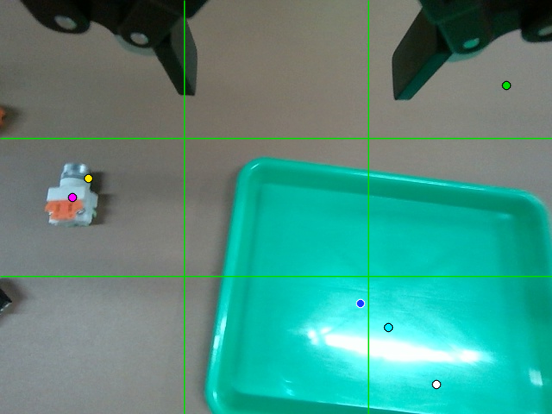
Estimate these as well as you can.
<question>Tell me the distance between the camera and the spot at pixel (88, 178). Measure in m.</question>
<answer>Somewhere near 0.348 m.</answer>
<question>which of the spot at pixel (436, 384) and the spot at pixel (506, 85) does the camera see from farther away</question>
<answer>The spot at pixel (506, 85), I'd say.</answer>
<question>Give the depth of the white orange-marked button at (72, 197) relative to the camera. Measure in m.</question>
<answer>It's roughly 0.328 m from the lens.</answer>
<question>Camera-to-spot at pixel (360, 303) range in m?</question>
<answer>Close to 0.339 m.</answer>
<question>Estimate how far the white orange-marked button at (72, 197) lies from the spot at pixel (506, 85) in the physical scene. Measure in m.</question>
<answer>They're about 0.540 m apart.</answer>
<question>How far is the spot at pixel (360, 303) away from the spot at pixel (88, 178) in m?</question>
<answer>Estimated: 0.309 m.</answer>
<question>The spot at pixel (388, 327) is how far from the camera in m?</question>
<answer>Looks like 0.333 m.</answer>
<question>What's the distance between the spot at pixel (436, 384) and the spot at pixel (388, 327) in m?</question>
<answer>0.066 m</answer>
